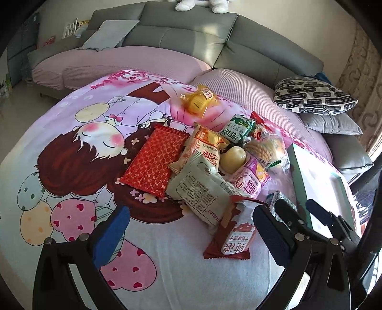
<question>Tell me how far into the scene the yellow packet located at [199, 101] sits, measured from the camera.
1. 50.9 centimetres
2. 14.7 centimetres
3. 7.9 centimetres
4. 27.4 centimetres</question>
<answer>4</answer>
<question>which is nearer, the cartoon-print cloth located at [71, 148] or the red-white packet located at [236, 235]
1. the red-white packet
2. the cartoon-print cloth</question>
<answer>1</answer>
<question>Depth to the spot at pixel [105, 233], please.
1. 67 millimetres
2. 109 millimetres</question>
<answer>1</answer>
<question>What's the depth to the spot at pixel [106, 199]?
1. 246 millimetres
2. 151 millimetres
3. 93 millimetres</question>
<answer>2</answer>
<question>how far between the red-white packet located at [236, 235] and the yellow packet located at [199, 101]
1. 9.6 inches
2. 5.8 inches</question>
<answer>1</answer>
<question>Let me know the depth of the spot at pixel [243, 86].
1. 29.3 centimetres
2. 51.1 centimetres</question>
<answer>2</answer>
